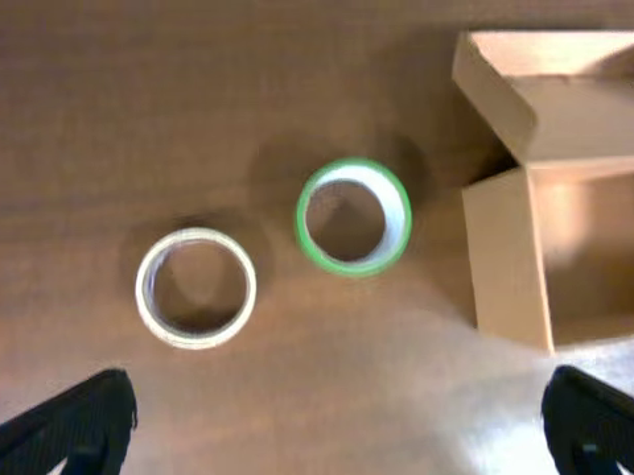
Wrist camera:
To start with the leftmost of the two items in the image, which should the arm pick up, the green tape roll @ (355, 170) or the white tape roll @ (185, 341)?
The white tape roll.

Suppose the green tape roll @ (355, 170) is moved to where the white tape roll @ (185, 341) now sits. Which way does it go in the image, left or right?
Left.

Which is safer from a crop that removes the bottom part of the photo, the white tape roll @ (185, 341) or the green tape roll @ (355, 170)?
The green tape roll.

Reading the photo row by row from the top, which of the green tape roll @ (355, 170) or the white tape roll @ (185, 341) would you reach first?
The green tape roll.

